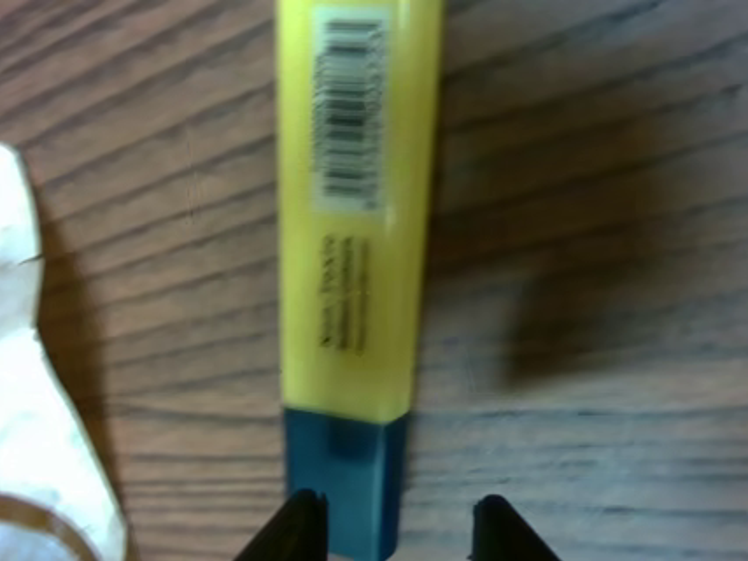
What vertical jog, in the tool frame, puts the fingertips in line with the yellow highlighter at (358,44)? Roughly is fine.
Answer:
3in up
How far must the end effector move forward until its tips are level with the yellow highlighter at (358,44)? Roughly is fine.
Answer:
1in
